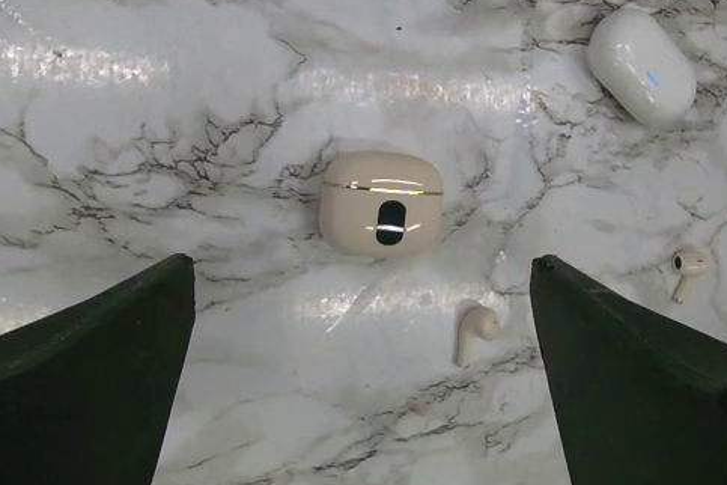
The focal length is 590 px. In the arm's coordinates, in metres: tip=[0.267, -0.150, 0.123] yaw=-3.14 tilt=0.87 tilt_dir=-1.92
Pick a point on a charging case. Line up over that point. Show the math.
Charging case: at (381, 199)
Where the gripper would land: (275, 219)
Offset right in the picture: about 0.039 m
Offset up in the picture: about 0.009 m
Picture right, in the arm's axes = (cos(yaw), sin(yaw)) = (cos(-3.14), sin(-3.14)) = (-1.000, -0.002)
Picture up, in the arm's axes = (-sin(yaw), cos(yaw)) = (0.002, -1.000)
Move = offset right * picture right + offset up * picture up = 0.039 * (-1.000, -0.002) + 0.009 * (0.002, -1.000) = (-0.039, -0.009) m
Target = tip + move = (0.267, -0.150) + (-0.039, -0.009) = (0.228, -0.159) m
Distance to move = sqrt((-0.039)^2 + (-0.009)^2) = 0.040 m
Lined up to begin with (within 0.02 m)? 0.040 >= 0.02, so no
